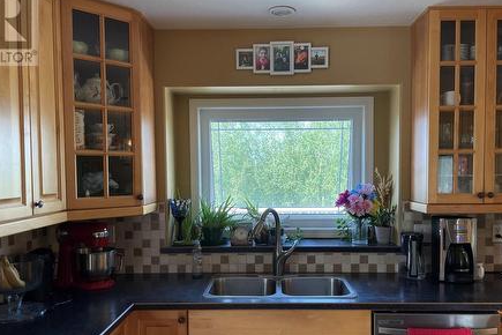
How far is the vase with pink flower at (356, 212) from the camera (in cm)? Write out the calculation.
Edges: (360, 184), (359, 244)
Real size ≈ 34.7 cm
Apparent size = √((360 - 359)² + (244 - 184)²) = 60 px
Focal length ≈ 430 px
Distance from the camera = focal length · real size / apparent size = 430 · 34.7 / 60 = 248.7 cm
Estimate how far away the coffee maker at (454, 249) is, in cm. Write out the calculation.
Edges: (454, 215), (454, 282)
Real size ≈ 34.2 cm
Apparent size = 282 - 215 = 67 px
Distance from the camera = focal length · real size / apparent size = 430 · 34.2 / 67 = 219.5 cm
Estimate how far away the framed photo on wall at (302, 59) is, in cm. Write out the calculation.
Edges: (302, 42), (302, 72)
Real size ≈ 16.7 cm
Apparent size = 72 - 42 = 30 px
Distance from the camera = focal length · real size / apparent size = 430 · 16.7 / 30 = 239.4 cm
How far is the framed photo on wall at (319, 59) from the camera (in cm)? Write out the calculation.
Edges: (319, 46), (319, 68)
Real size ≈ 12.2 cm
Apparent size = 68 - 46 = 22 px
Distance from the camera = focal length · real size / apparent size = 430 · 12.2 / 22 = 238.5 cm
